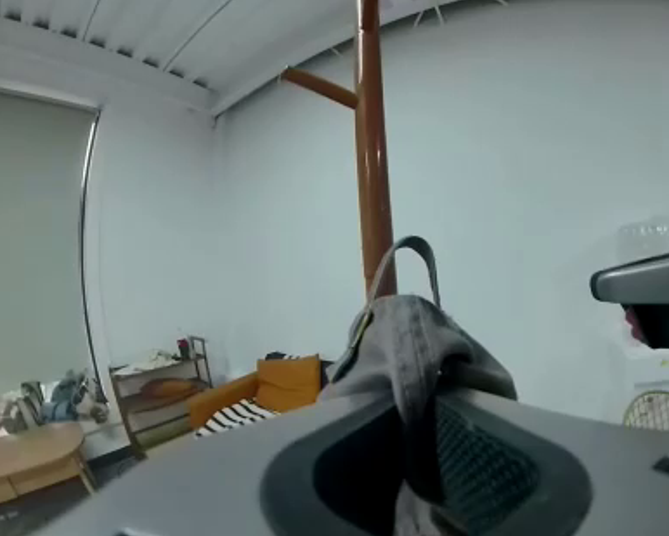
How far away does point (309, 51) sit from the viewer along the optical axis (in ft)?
5.081

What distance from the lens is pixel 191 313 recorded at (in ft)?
7.009

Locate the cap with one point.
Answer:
(418, 351)

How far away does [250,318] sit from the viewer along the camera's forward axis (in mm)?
2058

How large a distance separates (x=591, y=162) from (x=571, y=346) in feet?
2.800

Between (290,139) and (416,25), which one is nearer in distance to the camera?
(416,25)

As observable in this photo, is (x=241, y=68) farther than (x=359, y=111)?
Yes

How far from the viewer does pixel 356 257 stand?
148.9 cm

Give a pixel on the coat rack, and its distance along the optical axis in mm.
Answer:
(373, 132), 262 mm

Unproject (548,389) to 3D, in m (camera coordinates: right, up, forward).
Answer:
(0.935, -0.582, 0.865)

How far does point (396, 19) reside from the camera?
1.224m

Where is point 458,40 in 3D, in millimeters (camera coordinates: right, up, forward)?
(609, 1313, 1082)

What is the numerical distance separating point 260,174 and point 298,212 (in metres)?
0.547

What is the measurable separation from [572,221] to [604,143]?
0.415 metres

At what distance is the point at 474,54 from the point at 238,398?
8.118 ft

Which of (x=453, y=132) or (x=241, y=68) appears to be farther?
(x=241, y=68)

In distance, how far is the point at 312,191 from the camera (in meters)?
1.685

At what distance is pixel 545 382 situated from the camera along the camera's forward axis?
87.7 cm

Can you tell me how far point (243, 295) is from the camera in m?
2.103
